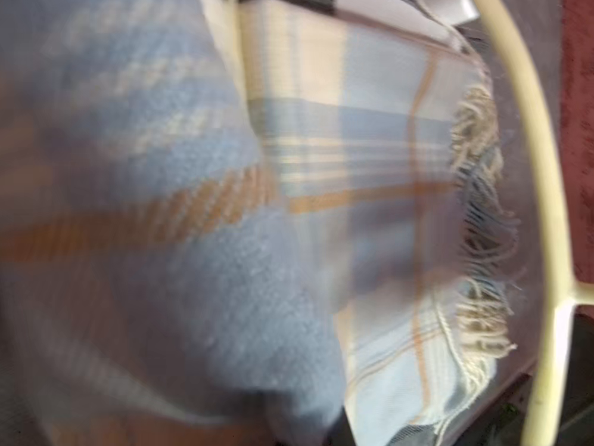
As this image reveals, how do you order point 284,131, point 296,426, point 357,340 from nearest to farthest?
point 296,426
point 284,131
point 357,340

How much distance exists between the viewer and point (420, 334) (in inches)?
11.09

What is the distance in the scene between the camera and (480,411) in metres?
0.427

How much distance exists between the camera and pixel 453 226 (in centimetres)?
30.6

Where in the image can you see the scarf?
(180, 213)

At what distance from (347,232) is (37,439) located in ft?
0.493

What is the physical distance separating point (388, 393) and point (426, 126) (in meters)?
0.167

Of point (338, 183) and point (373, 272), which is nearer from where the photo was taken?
point (338, 183)

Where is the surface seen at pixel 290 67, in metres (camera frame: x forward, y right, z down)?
(0.178, -0.003, -0.066)

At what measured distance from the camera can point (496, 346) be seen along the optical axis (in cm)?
34.9

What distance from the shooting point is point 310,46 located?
18.1 cm

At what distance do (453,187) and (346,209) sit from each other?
0.427ft

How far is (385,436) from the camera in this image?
264 mm

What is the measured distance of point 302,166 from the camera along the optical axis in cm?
19.2

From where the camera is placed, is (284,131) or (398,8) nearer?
(284,131)

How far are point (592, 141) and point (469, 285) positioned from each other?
0.467 metres

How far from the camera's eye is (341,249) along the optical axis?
0.217 metres

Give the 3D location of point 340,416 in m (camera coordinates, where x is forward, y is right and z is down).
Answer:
(0.090, 0.010, 0.039)
